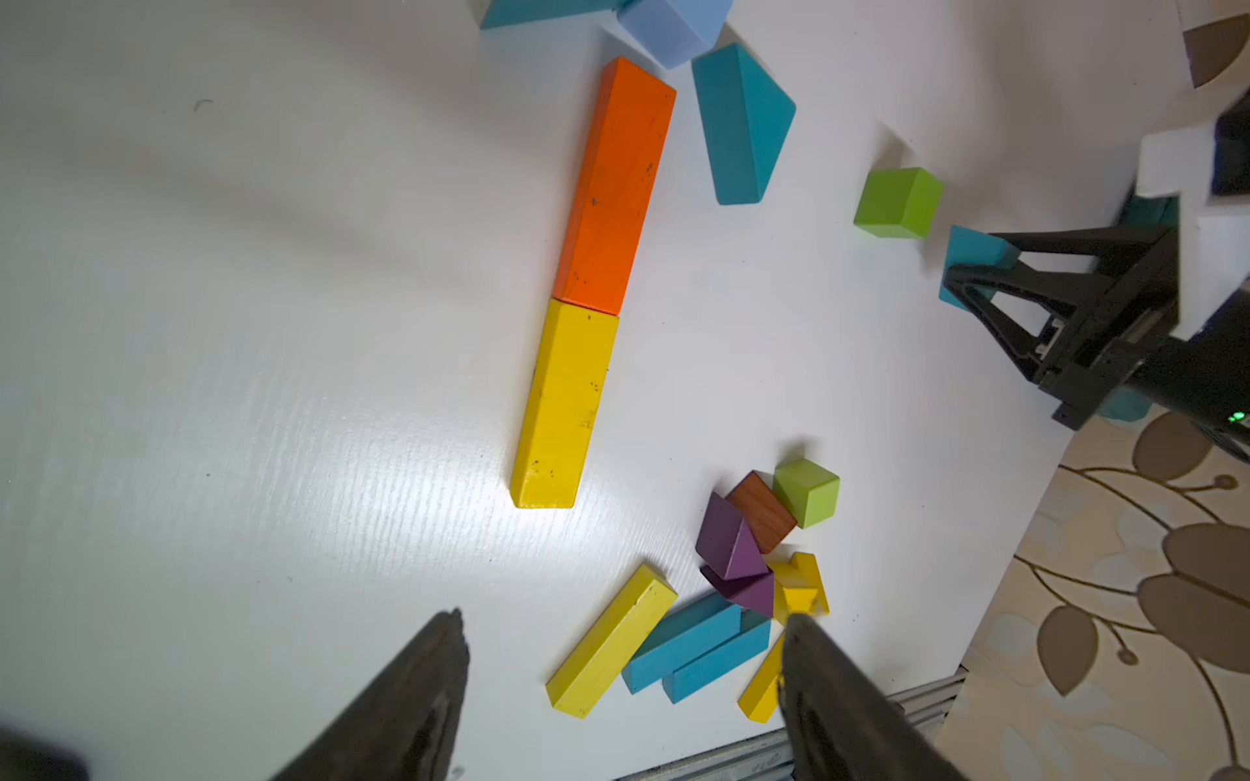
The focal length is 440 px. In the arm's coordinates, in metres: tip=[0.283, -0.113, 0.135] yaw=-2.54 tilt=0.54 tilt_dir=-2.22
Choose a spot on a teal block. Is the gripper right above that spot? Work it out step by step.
Teal block: at (744, 104)
Spot straight below the gripper: (489, 433)
Error right in the image ≈ 0.108 m
Error up in the image ≈ 0.127 m
Image right, in the arm's axes = (cos(yaw), sin(yaw)) = (cos(-2.54), sin(-2.54)) = (-0.824, -0.566)
Image up, in the arm's axes = (-sin(yaw), cos(yaw)) = (0.566, -0.824)
Move = error right · image right + error up · image up = 0.108 · (-0.824, -0.566) + 0.127 · (0.566, -0.824) = (-0.017, -0.166) m
Goal = tip + move = (0.283, -0.113) + (-0.017, -0.166) = (0.266, -0.279) m
Distance to move = √((-0.017)² + (-0.166)²) = 0.167 m
Lined up (within 0.02 m)? 0.167 ≥ 0.02, so no
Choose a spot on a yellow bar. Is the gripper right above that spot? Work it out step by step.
Yellow bar: at (579, 685)
Spot straight below the gripper: (489, 433)
Error right in the image ≈ 0.035 m
Error up in the image ≈ -0.151 m
Image right, in the arm's axes = (cos(yaw), sin(yaw)) = (cos(-2.54), sin(-2.54)) = (-0.824, -0.566)
Image up, in the arm's axes = (-sin(yaw), cos(yaw)) = (0.566, -0.824)
Move = error right · image right + error up · image up = 0.035 · (-0.824, -0.566) + (-0.151) · (0.566, -0.824) = (-0.114, 0.105) m
Goal = tip + move = (0.283, -0.113) + (-0.114, 0.105) = (0.169, -0.008) m
Distance to move = √((-0.114)² + 0.105²) = 0.155 m
Lined up (within 0.02 m)? 0.155 ≥ 0.02, so no
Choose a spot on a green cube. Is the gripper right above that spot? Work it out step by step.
Green cube: at (900, 199)
Spot straight below the gripper: (489, 433)
Error right in the image ≈ 0.231 m
Error up in the image ≈ 0.098 m
Image right, in the arm's axes = (cos(yaw), sin(yaw)) = (cos(-2.54), sin(-2.54)) = (-0.824, -0.566)
Image up, in the arm's axes = (-sin(yaw), cos(yaw)) = (0.566, -0.824)
Move = error right · image right + error up · image up = 0.231 · (-0.824, -0.566) + 0.098 · (0.566, -0.824) = (-0.135, -0.211) m
Goal = tip + move = (0.283, -0.113) + (-0.135, -0.211) = (0.148, -0.324) m
Distance to move = √((-0.135)² + (-0.211)²) = 0.250 m
Lined up (within 0.02 m)? 0.250 ≥ 0.02, so no
